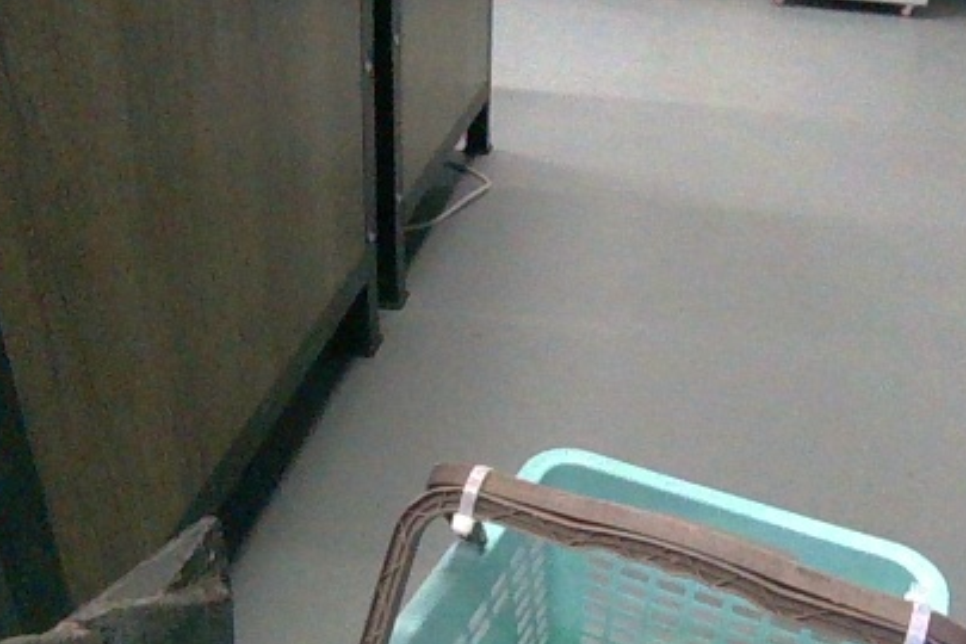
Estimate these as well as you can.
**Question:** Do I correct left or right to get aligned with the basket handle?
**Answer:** right

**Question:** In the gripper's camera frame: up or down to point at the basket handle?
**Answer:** down

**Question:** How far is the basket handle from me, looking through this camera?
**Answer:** 41.2 centimetres

